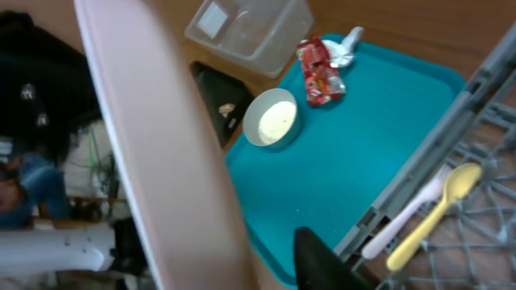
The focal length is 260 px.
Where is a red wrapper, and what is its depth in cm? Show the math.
Position in the image: (325, 87)
Endpoints: (308, 40), (328, 101)
Size in pixels = sqrt((328 - 308)^2 + (101 - 40)^2) = 64 px
True size: about 12.0 cm
Depth = focal length * true size / size in pixels = 260 * 12.0 / 64 = 48.8 cm
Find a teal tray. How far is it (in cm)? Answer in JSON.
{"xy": [310, 184], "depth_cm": 45.2}
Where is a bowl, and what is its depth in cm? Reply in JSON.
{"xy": [272, 97], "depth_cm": 53.5}
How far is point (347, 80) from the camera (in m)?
0.486
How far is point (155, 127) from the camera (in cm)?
6.7
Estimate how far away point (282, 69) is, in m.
0.584
